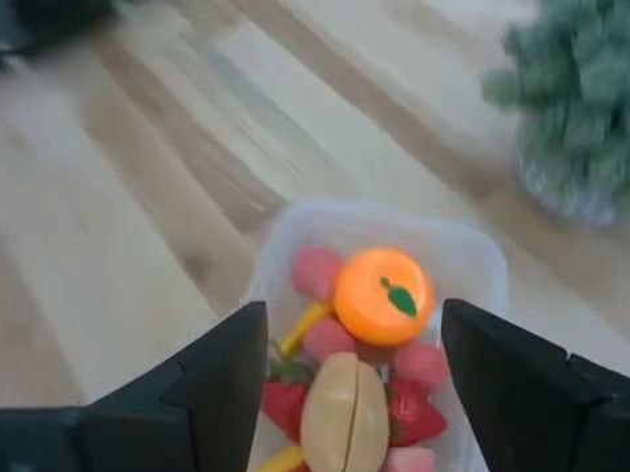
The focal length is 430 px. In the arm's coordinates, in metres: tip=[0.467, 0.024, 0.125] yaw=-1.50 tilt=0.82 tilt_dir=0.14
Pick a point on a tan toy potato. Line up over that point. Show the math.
Tan toy potato: pixel (344, 412)
Spot straight below the gripper: (354, 377)
Error right in the image ≈ -0.005 m
Error up in the image ≈ -0.016 m
Image right, in the arm's axes = (cos(yaw), sin(yaw)) = (cos(-1.50), sin(-1.50)) = (0.071, -0.997)
Image up, in the arm's axes = (-sin(yaw), cos(yaw)) = (0.997, 0.071)
Move = error right × image right + error up × image up = -0.005 × (0.071, -0.997) + (-0.016) × (0.997, 0.071) = (-0.016, 0.004) m
New position = tip + move = (0.467, 0.024) + (-0.016, 0.004) = (0.451, 0.028) m
Distance to move = √((-0.016)² + 0.004²) = 0.016 m
Lined up before the move (within 0.02 m)? 0.016 < 0.02, so yes
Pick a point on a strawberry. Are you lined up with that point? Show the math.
Strawberry: pixel (418, 423)
Spot straight below the gripper: (354, 377)
Error right in the image ≈ 0.030 m
Error up in the image ≈ -0.018 m
Image right, in the arm's axes = (cos(yaw), sin(yaw)) = (cos(-1.50), sin(-1.50)) = (0.071, -0.997)
Image up, in the arm's axes = (-sin(yaw), cos(yaw)) = (0.997, 0.071)
Move = error right × image right + error up × image up = 0.030 × (0.071, -0.997) + (-0.018) × (0.997, 0.071) = (-0.016, -0.031) m
New position = tip + move = (0.467, 0.024) + (-0.016, -0.031) = (0.451, -0.007) m
Distance to move = √((-0.016)² + (-0.031)²) = 0.035 m
Lined up (within 0.02 m)? 0.035 ≥ 0.02, so no
